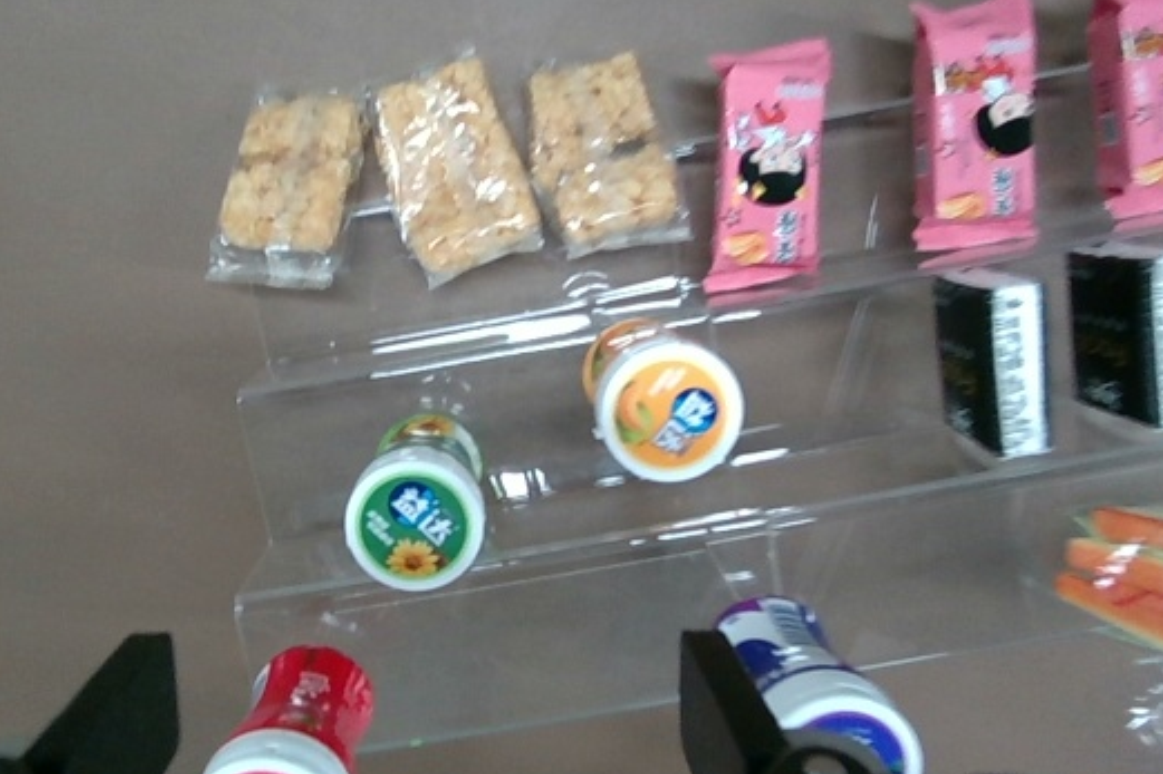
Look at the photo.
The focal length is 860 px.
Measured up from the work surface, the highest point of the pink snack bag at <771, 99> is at 6.8 cm.
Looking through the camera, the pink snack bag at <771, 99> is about 41.1 cm away.
